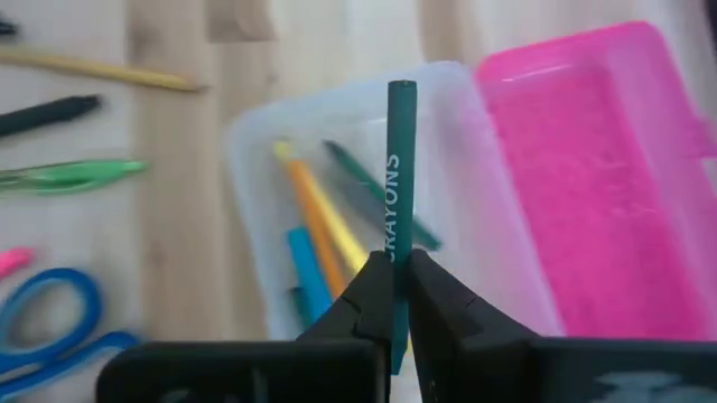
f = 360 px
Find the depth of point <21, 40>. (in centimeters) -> around 19.7 cm
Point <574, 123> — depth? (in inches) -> around 9.3 in
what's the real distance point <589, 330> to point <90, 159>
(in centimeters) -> around 30.3 cm
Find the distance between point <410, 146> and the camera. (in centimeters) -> around 9.6 cm
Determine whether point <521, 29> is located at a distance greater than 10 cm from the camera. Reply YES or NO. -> YES
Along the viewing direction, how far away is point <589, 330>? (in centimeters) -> around 22.0 cm
